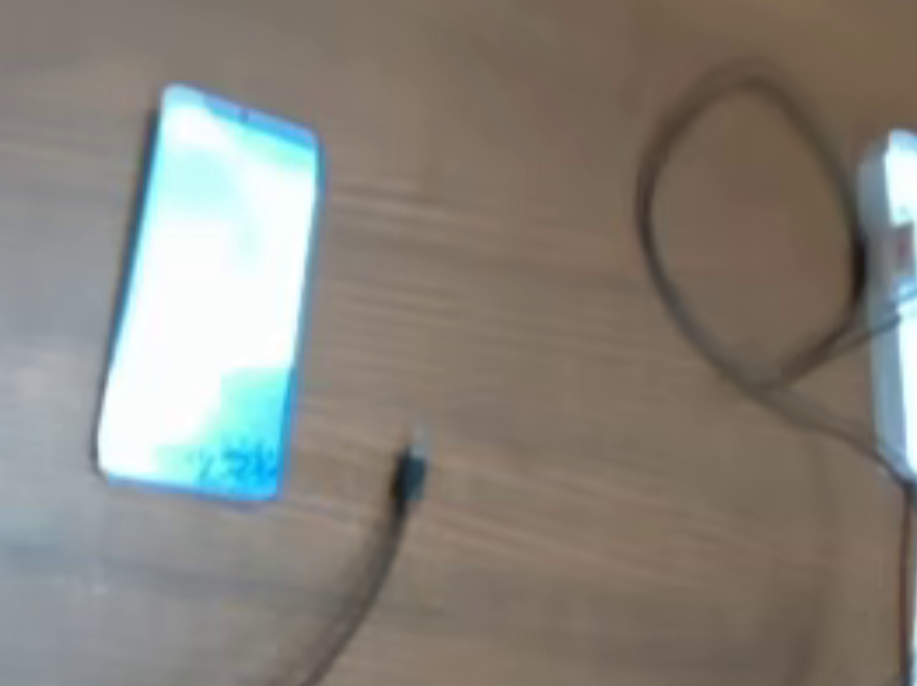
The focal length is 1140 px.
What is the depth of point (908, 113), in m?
0.779
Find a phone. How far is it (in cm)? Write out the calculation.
Location: (201, 386)
Edge pixels: (184, 488), (248, 108)
Size in the image = √((248 − 184)² + (488 − 108)²) = 385 px
Real size ≈ 16.2 cm
Distance from the camera = focal length × real size ÷ size in the image = 1140 × 16.2 ÷ 385 = 48.0 cm
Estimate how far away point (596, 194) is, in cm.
60.0
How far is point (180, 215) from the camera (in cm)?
45.7
